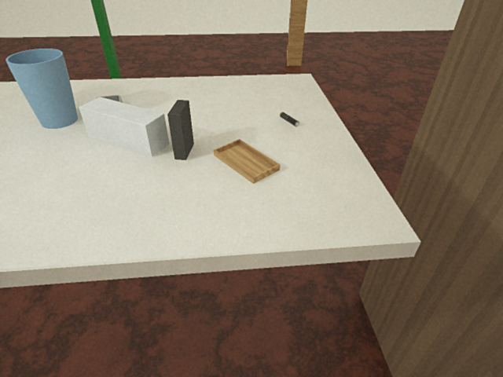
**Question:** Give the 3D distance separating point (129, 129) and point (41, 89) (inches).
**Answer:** 6.5

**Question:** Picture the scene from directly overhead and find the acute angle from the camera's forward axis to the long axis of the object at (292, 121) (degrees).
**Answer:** 34

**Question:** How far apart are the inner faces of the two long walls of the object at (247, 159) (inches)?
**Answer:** 1.8

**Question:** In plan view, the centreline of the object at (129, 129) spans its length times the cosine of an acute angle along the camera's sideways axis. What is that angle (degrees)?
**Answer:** 26

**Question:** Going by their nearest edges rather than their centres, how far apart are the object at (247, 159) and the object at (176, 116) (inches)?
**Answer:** 1.5

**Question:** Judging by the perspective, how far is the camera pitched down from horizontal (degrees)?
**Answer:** 39

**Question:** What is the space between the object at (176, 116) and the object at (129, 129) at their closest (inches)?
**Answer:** 0.8

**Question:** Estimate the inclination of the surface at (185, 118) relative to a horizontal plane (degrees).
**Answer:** 90

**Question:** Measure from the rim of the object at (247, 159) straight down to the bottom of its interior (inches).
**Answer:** 0.3

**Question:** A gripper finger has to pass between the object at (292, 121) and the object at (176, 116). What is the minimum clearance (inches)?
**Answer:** 6.7

